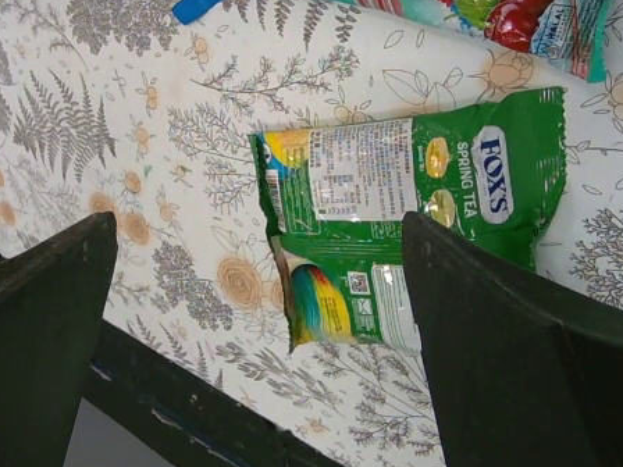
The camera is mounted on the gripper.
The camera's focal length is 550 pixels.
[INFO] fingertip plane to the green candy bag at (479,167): 0.068 meters
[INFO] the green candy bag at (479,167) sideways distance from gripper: right 0.096 meters
